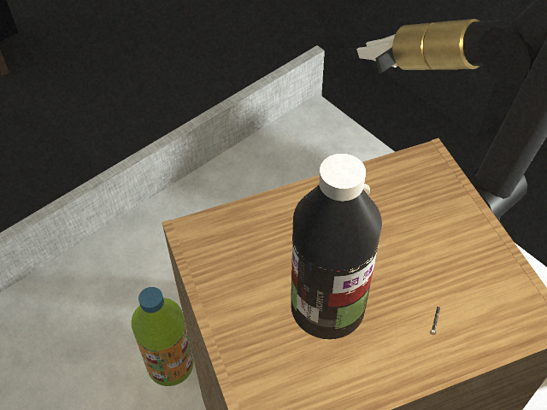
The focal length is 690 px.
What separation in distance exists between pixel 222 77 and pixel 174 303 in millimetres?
1951

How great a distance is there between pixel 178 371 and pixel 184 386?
38 millimetres

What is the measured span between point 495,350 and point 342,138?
0.77 metres

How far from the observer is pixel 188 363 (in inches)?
38.82

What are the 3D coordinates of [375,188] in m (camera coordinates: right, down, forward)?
(0.099, -0.016, 0.674)

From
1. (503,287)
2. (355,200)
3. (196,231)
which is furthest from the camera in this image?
(196,231)

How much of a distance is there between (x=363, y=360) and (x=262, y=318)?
9.1 centimetres

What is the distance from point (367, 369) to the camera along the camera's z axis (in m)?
0.56

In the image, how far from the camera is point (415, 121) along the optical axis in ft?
8.54

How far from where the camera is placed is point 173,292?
1.09m

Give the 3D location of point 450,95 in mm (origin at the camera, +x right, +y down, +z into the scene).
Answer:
(648, -401, 2534)

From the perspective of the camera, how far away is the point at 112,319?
1067 millimetres

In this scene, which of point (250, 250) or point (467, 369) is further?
point (250, 250)

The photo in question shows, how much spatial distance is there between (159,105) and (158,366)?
184.3 cm

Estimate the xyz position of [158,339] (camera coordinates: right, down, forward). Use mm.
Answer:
(-147, 173, 890)

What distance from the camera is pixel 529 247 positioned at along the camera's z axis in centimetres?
225.4

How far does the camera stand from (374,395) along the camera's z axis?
54.6 centimetres

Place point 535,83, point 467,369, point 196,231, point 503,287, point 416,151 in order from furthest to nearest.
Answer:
point 535,83 → point 416,151 → point 196,231 → point 503,287 → point 467,369

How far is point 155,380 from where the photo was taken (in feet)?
3.26

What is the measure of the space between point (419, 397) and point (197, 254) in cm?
22.9

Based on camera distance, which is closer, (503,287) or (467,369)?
(467,369)

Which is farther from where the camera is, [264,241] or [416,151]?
[416,151]

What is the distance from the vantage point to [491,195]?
100.1cm
